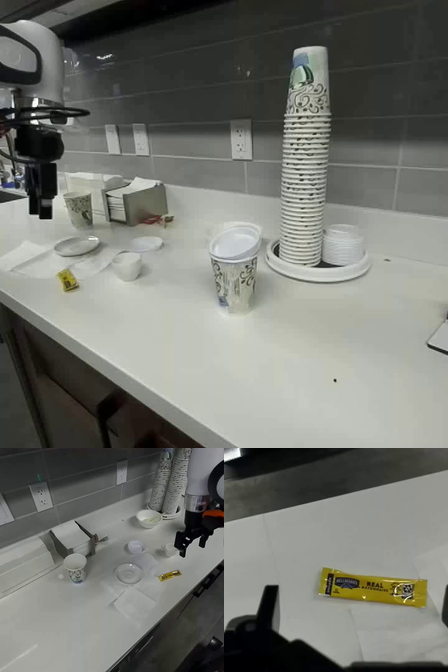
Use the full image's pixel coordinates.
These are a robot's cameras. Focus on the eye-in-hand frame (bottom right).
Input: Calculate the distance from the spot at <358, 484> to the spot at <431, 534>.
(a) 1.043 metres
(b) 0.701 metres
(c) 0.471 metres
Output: b
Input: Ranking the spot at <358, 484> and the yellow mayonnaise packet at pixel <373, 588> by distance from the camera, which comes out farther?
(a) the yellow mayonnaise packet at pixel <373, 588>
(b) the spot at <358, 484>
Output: b
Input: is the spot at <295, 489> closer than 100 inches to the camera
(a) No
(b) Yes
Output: b
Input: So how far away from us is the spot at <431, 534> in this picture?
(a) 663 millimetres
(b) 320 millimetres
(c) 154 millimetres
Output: b
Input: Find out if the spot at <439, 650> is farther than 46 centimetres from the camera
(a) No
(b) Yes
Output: a
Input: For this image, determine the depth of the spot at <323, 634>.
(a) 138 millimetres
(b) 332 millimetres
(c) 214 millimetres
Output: b
